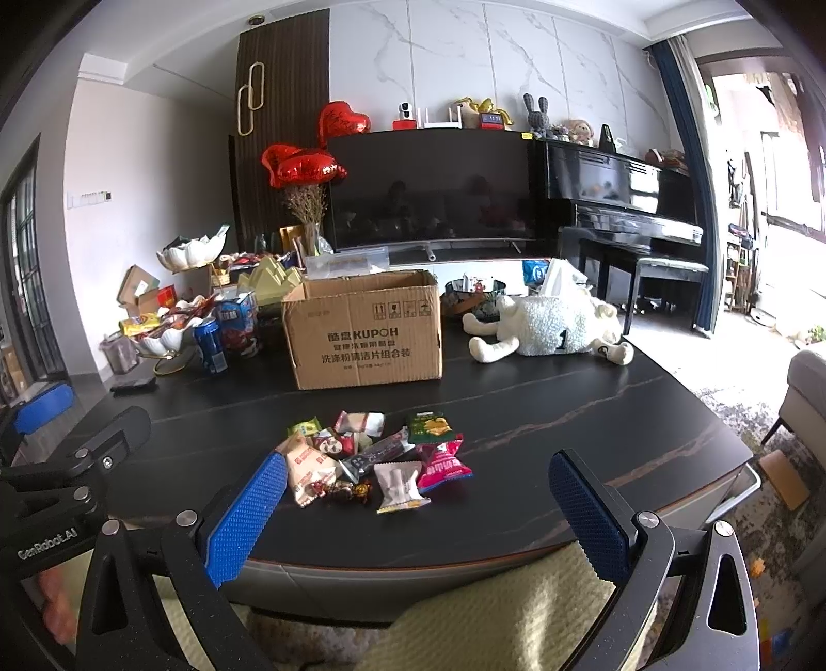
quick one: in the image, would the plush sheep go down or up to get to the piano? Up
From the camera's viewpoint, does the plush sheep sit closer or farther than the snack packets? Farther
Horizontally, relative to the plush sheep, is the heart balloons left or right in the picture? Left
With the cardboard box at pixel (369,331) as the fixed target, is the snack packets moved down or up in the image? Up
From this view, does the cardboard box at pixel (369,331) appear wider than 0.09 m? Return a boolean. True
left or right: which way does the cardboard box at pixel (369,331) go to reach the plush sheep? Right
